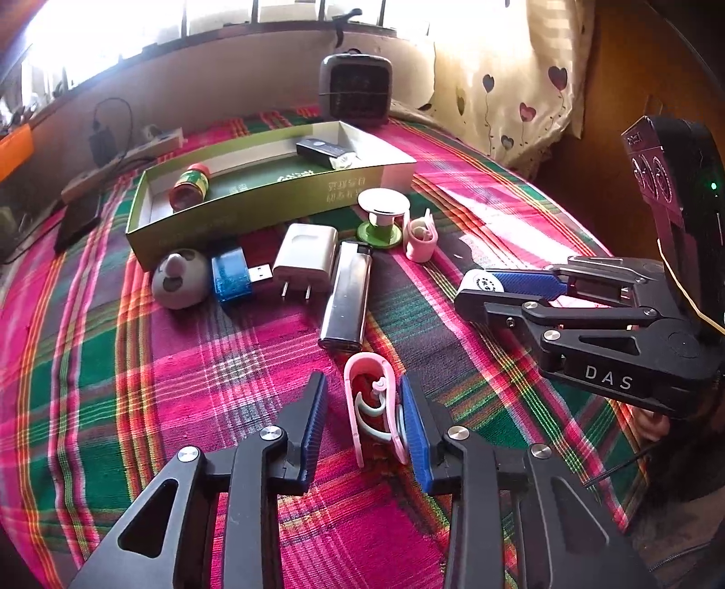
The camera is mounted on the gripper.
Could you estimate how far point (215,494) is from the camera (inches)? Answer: Somewhere near 2.4 inches.
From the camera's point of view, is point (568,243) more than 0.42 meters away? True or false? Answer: false
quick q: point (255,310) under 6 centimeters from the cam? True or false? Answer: false
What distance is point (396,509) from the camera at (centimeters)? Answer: I'd estimate 9.4 centimeters.
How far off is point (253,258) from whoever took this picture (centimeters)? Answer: It's about 17.5 centimeters away.
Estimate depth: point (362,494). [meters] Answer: Depth: 0.097 meters.
